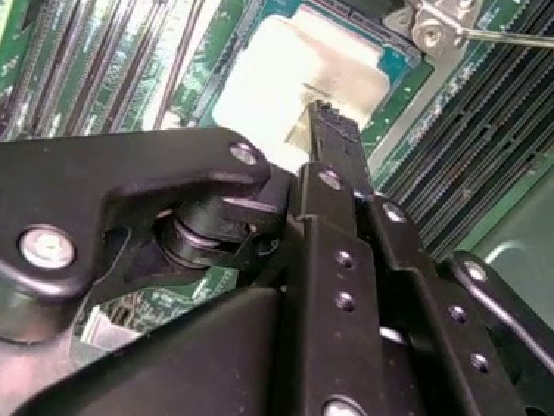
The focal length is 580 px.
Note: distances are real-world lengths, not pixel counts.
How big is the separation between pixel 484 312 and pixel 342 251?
36 mm

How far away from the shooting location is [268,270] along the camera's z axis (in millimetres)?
106

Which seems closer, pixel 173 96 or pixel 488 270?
pixel 488 270

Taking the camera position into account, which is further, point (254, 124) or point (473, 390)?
point (254, 124)

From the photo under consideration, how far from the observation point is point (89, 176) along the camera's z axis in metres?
0.086

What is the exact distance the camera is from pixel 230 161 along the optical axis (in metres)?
0.110

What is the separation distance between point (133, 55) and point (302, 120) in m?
0.053

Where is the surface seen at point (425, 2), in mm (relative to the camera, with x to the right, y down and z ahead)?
(41, -57, 158)

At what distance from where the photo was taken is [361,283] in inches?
3.61

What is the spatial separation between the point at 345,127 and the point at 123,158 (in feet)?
0.256

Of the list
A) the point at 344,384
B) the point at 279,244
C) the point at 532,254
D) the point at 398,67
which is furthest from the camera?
the point at 532,254

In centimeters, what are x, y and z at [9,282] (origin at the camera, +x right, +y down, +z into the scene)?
(-3.0, 0.8, 6.5)

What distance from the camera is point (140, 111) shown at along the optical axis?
18.1cm

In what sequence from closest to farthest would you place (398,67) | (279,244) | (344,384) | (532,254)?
(344,384) → (279,244) → (398,67) → (532,254)

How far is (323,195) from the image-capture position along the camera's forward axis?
0.116 meters

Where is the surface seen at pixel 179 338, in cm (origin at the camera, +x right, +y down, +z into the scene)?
(-1.2, 1.6, 7.2)

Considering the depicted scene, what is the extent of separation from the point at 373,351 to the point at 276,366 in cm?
1.4

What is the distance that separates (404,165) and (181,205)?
10.7 centimetres

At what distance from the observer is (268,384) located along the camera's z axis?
0.073 metres

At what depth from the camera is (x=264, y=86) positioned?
0.170m

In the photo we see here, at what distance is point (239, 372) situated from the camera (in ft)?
0.237

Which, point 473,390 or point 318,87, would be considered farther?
point 318,87

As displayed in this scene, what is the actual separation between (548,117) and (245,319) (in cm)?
14.3
